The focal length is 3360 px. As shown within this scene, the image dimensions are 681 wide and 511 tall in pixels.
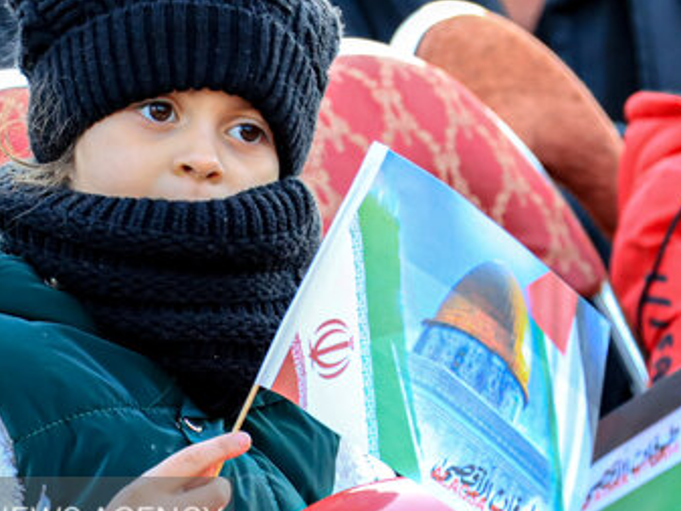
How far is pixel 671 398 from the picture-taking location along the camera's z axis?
3.64 meters

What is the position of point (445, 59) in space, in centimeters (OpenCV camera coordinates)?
(19, -36, 613)

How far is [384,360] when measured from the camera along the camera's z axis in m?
2.66

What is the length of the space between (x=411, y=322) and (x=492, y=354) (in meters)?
0.07

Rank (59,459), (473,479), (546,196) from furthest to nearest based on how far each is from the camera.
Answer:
(546,196), (59,459), (473,479)

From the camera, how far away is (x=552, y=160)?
6.19m

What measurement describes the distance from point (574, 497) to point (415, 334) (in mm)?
179

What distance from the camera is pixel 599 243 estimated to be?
6.13m

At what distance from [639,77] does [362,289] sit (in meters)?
5.90

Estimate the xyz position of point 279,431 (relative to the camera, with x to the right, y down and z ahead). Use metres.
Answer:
(-0.06, 0.19, 3.59)

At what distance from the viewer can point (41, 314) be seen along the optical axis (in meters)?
3.33

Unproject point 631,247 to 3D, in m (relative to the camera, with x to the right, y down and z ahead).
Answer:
(0.46, -0.01, 5.25)

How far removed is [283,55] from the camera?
3606 mm

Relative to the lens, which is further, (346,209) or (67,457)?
(67,457)

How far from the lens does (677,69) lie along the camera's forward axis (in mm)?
8465

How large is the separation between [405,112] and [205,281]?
195 centimetres

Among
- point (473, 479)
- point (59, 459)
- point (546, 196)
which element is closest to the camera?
point (473, 479)

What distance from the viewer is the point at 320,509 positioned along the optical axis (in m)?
2.82

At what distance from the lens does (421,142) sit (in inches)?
207

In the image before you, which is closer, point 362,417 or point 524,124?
point 362,417

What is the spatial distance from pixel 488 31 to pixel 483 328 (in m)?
3.59

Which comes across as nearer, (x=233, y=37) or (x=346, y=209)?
(x=346, y=209)
